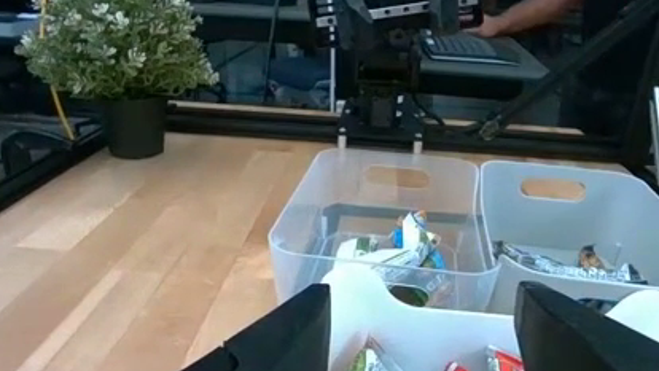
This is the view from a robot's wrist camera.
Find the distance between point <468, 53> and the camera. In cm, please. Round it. 109cm, roughly.
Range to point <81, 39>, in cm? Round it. It's 57cm away.
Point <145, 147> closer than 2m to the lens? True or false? True
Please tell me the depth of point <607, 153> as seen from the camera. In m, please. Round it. Close to 0.73m.
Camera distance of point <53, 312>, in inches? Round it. Around 15in.
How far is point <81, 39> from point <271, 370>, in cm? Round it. I'd say 59cm.
